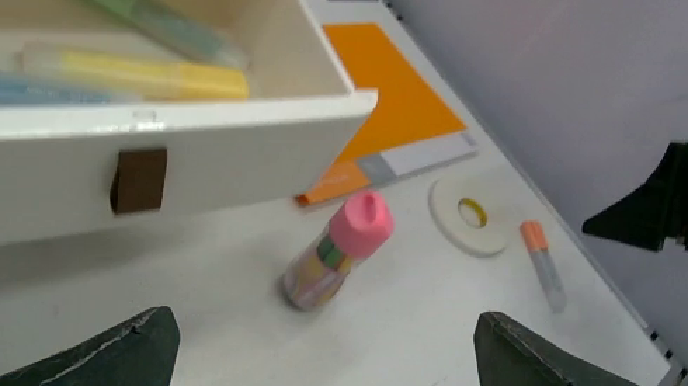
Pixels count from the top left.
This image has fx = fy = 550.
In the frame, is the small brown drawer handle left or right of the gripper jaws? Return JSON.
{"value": "left"}

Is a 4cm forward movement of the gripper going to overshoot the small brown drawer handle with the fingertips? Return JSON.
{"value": false}

